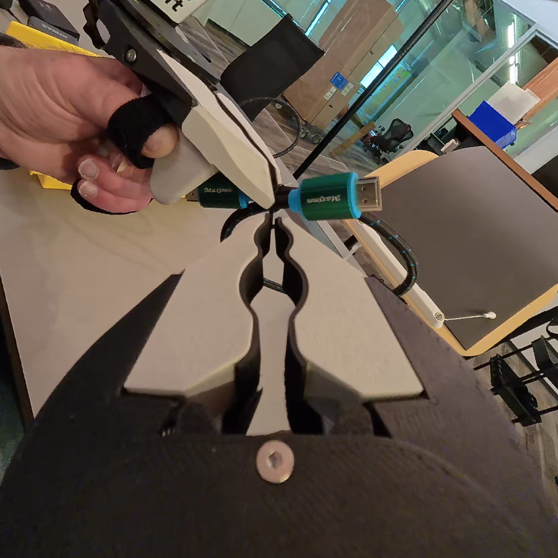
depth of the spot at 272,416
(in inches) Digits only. 16.1
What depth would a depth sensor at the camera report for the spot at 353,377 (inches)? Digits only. 2.7
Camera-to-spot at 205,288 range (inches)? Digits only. 3.6
